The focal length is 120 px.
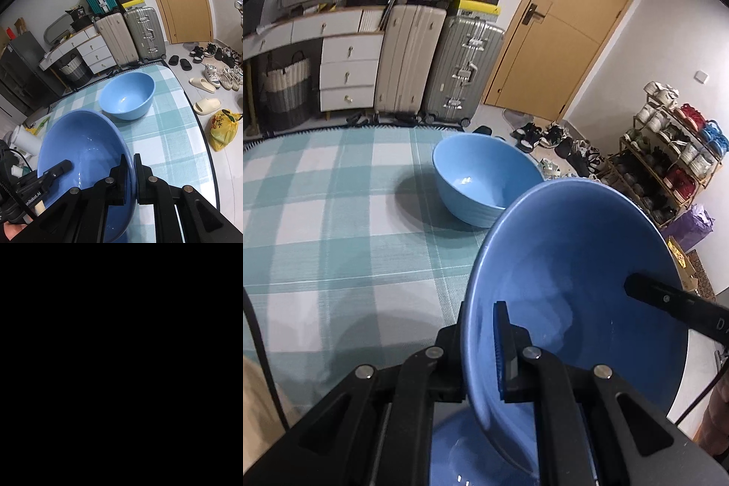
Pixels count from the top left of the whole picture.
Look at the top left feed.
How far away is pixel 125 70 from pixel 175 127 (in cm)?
131.0

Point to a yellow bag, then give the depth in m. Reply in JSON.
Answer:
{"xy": [223, 129], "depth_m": 0.459}

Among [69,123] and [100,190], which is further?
[69,123]

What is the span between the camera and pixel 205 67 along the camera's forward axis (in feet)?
2.673

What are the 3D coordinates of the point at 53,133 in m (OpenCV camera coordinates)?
(-0.111, 0.017, 0.162)

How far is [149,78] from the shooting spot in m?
0.312

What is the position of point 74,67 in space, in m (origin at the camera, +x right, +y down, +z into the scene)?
(-0.657, -0.754, 1.364)

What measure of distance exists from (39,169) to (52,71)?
176.5 centimetres

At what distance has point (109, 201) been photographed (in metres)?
0.063

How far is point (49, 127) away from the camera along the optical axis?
1.838 feet

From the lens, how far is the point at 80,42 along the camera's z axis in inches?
42.10

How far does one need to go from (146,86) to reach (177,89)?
4.57 inches

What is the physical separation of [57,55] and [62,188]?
62.28 inches

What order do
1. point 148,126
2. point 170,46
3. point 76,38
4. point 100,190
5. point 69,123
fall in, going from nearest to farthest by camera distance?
point 100,190 → point 69,123 → point 148,126 → point 76,38 → point 170,46

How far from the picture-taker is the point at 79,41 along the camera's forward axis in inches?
41.45

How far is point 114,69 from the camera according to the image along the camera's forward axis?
146.1 cm

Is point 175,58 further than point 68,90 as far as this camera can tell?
No

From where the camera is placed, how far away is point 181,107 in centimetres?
31.3

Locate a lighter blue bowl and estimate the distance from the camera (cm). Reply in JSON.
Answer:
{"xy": [126, 97], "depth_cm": 39.2}

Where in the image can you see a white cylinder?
(25,142)
